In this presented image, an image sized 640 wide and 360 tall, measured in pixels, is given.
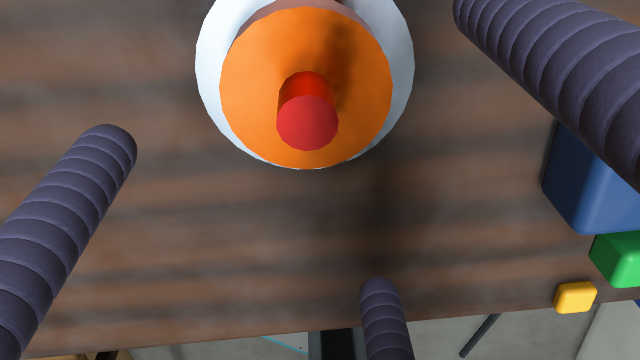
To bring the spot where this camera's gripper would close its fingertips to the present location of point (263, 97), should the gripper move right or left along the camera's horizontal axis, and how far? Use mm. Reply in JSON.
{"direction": "left", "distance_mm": 26}

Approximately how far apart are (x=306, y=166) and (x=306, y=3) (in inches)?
3.08

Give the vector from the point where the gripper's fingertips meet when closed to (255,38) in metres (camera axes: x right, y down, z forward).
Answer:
(-0.028, -0.053, 0.033)

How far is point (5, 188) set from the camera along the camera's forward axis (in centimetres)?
25.7

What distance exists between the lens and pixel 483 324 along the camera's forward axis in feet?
5.43

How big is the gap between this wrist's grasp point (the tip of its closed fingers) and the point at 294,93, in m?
0.04

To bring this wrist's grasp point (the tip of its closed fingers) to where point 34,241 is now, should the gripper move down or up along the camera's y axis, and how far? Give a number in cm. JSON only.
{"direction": "down", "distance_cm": 1.9}

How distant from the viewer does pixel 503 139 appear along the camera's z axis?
0.25 m

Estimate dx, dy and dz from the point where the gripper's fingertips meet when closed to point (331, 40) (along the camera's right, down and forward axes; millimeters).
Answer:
(5, -53, 35)

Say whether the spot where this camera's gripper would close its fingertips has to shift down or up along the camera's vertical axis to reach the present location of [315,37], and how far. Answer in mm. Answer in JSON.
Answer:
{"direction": "up", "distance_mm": 54}

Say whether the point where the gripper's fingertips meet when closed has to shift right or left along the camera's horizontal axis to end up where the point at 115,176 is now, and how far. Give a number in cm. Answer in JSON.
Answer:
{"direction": "left", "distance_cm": 5.6}

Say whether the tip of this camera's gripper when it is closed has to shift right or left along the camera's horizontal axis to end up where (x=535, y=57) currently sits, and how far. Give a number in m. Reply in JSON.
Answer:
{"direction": "right", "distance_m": 0.036}

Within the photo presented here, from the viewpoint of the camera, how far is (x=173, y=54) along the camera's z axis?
21.2cm

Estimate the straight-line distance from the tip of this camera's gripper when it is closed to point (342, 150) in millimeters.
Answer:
68

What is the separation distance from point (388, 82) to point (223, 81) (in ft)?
0.24

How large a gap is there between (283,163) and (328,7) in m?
0.08

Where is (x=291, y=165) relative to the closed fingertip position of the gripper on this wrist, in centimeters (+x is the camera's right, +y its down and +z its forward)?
(-1.5, -0.1, 7.1)

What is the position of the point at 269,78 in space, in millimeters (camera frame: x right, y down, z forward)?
(-23, -45, 184)

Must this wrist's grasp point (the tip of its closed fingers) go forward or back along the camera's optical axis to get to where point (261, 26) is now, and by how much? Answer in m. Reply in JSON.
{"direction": "forward", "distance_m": 0.030}

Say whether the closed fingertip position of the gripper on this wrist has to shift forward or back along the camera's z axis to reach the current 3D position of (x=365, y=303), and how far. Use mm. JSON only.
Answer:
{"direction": "forward", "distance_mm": 21}
